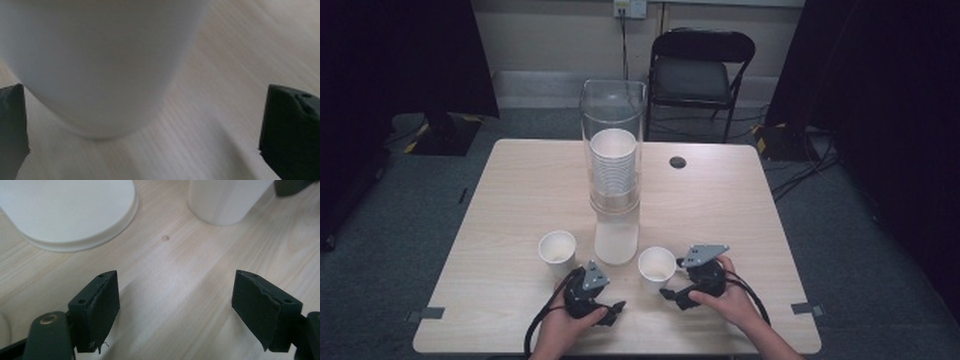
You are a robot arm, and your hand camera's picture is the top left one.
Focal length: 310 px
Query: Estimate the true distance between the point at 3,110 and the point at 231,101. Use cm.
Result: approximately 9.2 centimetres
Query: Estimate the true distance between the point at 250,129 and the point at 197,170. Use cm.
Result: approximately 2.8 centimetres
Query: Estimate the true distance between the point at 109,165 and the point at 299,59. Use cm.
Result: approximately 9.8 centimetres
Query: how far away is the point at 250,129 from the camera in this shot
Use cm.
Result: approximately 12.9 centimetres
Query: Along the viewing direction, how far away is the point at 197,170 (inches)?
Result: approximately 4.7 inches
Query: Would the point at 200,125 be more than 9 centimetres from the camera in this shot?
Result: yep
